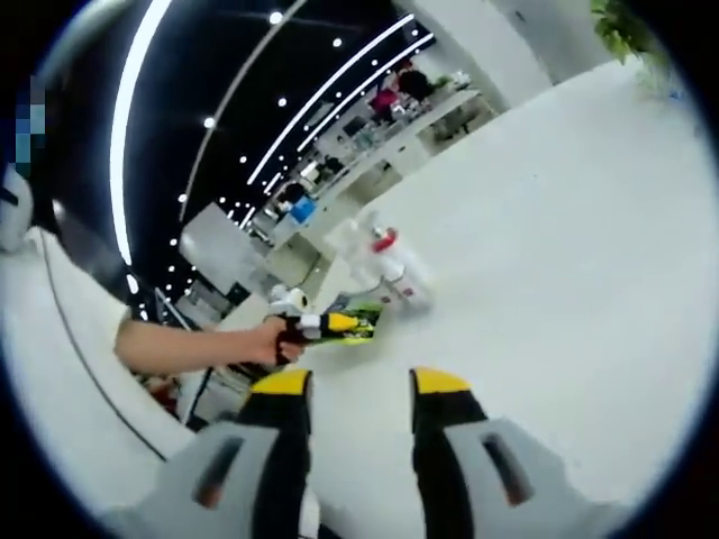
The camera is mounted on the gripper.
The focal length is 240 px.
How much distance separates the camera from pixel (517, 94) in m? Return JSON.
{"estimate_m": 1.50}
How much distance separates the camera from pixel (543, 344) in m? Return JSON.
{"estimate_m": 0.18}
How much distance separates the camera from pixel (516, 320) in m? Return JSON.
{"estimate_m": 0.23}
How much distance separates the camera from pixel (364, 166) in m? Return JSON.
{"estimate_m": 2.65}
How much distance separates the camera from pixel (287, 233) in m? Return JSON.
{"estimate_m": 3.35}
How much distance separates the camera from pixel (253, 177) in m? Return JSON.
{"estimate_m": 4.81}
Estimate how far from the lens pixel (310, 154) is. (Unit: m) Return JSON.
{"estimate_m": 5.13}
